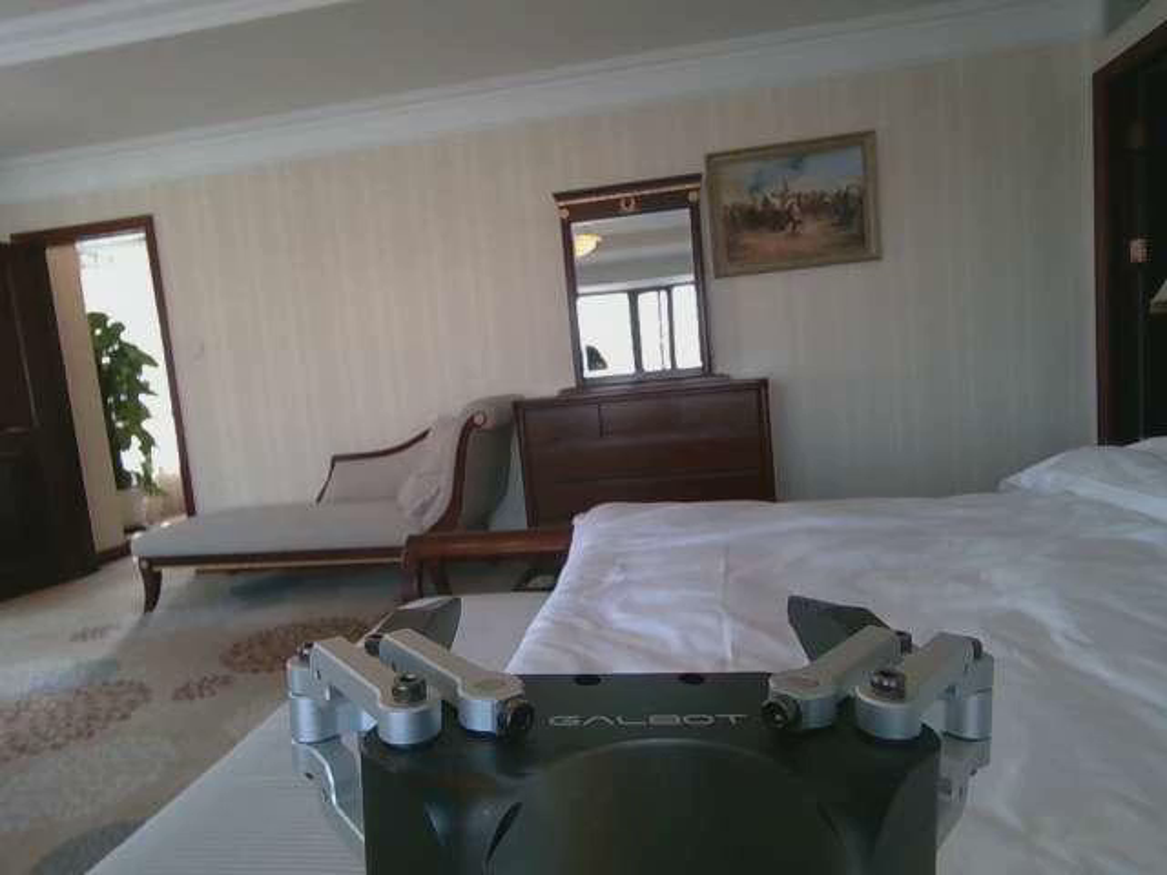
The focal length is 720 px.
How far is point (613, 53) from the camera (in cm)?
343.3
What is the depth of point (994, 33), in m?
3.29
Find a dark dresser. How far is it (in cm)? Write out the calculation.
Position in the image: (682, 438)
Edges: (522, 462), (771, 434)
Size in the image = sqrt((771 - 522)**2 + (462 - 434)**2) = 251 px
Real size ~ 114.0 cm
Depth = focal length * real size / size in the image = 720 * 114.0 / 251 = 327.0 cm
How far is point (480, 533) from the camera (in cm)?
191.4
